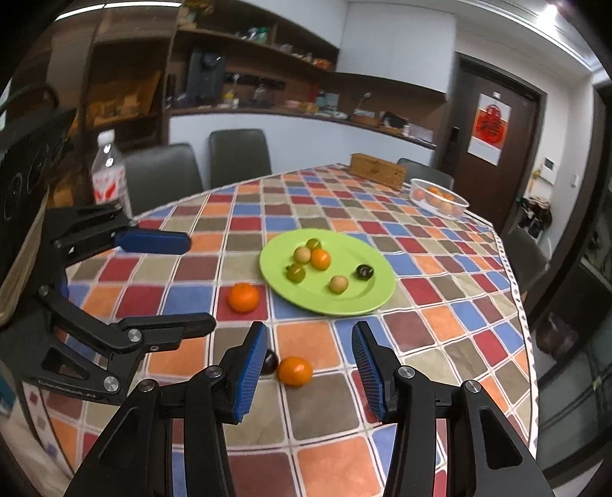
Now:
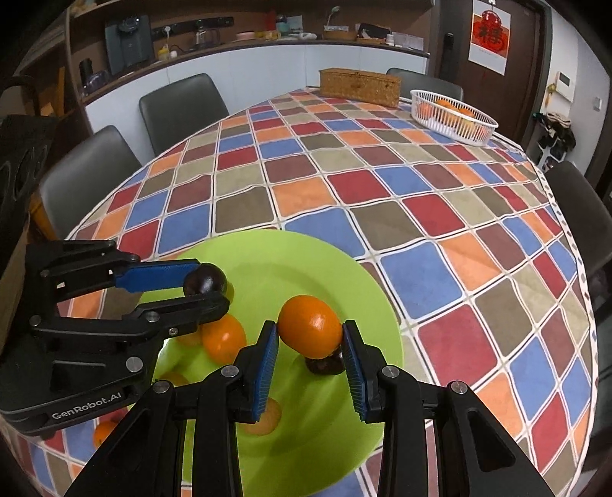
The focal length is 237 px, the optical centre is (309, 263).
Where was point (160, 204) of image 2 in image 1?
[257, 210]
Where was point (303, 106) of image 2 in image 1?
[337, 179]
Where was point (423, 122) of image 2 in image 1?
[416, 202]
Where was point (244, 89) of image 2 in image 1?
[285, 152]
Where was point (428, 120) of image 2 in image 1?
[420, 201]
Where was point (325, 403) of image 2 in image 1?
[364, 290]
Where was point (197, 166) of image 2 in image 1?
[276, 198]
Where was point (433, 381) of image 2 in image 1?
[409, 297]
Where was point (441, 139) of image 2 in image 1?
[426, 214]
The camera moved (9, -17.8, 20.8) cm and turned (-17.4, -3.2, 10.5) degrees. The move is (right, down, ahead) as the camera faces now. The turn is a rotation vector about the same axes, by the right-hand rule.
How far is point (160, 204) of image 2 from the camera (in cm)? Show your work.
In image 1: (257, 210)
Lens distortion: too large to triangulate
Depth by eye: about 29.2 cm
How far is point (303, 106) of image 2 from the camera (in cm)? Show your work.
In image 1: (337, 179)
Lens distortion: too large to triangulate
Depth by eye: about 55.3 cm
